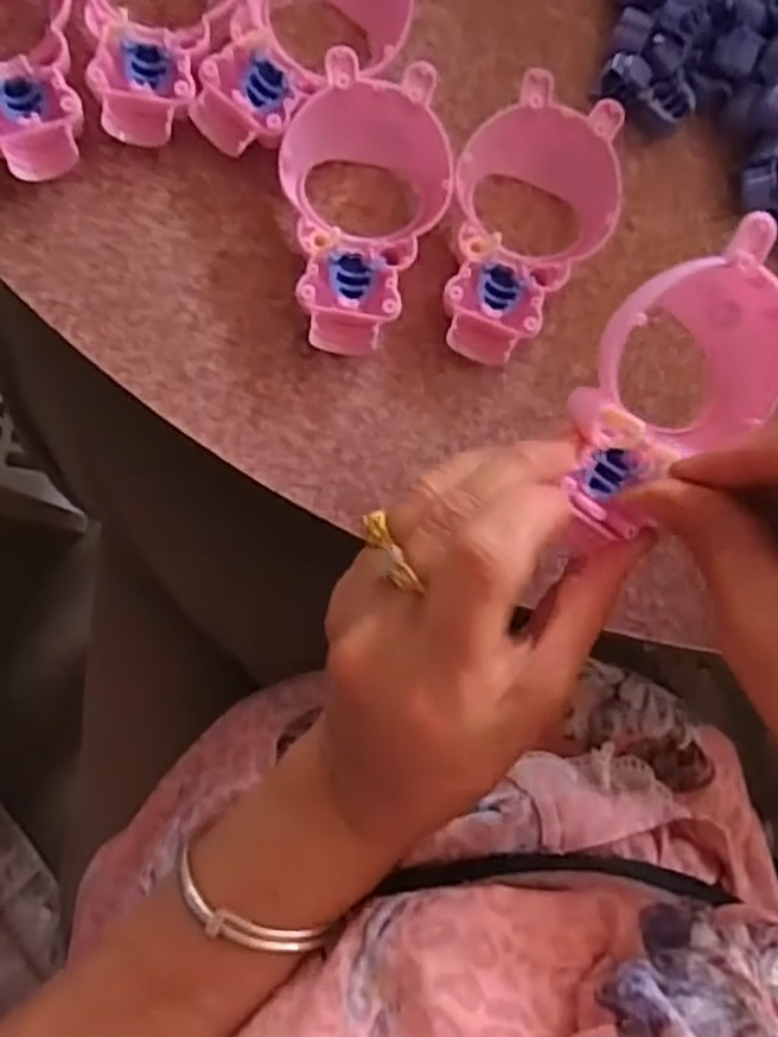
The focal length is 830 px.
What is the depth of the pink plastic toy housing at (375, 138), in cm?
30.4
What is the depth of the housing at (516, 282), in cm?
31.1
